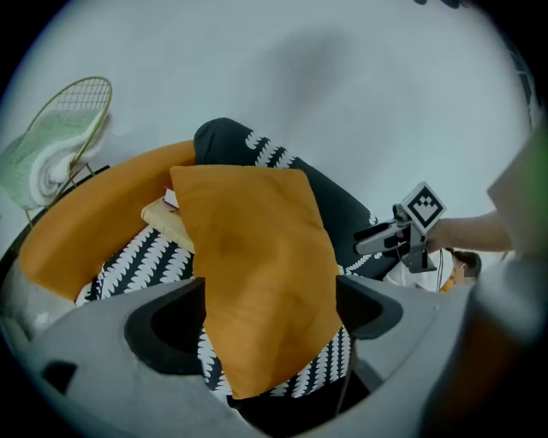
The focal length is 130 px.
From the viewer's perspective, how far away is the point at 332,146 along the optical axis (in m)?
0.42

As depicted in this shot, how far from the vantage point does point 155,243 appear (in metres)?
0.27

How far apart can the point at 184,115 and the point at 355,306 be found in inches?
29.20

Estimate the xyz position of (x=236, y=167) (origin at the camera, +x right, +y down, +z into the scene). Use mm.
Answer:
(-87, -115, 276)

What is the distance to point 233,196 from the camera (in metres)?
0.24

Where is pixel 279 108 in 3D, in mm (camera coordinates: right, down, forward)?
(16, -380, 369)

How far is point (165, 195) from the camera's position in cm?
29.8

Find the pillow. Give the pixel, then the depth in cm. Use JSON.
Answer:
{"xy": [258, 274], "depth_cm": 20.6}

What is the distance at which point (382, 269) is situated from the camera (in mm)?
625

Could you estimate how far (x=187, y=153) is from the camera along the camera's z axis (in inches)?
14.19

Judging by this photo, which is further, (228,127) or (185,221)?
(228,127)

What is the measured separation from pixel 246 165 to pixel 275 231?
290mm

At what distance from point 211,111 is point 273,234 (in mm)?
533

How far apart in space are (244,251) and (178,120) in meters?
0.64

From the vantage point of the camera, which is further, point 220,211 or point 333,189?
point 333,189

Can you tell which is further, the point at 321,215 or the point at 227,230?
the point at 321,215

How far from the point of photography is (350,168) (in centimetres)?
44.8

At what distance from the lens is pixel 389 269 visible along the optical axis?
2.040 feet
